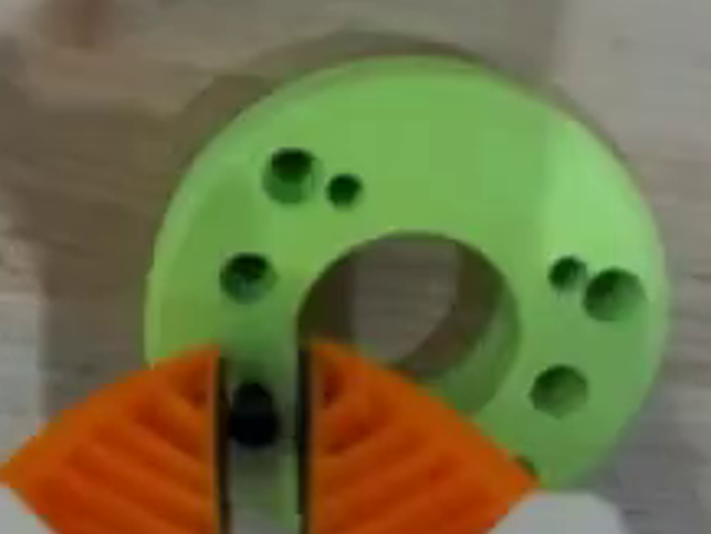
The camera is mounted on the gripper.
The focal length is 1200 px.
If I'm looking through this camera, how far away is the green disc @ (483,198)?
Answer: Roughly 19.6 cm
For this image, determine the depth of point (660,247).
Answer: Roughly 20.4 cm
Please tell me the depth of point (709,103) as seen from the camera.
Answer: Roughly 21.5 cm
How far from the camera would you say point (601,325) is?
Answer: Roughly 20.6 cm
